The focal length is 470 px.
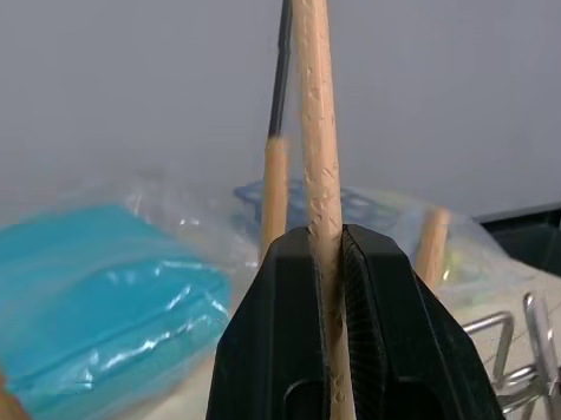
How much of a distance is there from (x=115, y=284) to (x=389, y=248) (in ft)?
0.888

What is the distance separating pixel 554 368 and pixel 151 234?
0.972 feet

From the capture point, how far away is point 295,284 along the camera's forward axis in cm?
7.1

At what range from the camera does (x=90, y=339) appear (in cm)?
27.9

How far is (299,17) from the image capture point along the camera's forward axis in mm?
91

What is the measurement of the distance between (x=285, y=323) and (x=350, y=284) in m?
0.020

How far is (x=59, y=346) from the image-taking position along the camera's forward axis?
10.51 inches

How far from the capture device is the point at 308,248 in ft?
0.262

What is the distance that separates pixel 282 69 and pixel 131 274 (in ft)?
1.993

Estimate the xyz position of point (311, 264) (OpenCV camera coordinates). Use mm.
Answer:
(5, 9, 75)

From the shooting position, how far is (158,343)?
0.300 meters

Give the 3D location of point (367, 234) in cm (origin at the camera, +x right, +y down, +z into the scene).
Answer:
(1.6, 0.4, 8.6)

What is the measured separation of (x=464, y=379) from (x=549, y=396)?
0.157 m

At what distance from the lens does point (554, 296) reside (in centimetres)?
57.8

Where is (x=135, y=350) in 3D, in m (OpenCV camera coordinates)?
(-0.090, 0.088, 0.289)

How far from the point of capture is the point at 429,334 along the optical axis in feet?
0.211

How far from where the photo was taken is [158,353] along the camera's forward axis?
0.985 ft

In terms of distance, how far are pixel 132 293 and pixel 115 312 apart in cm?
1.8
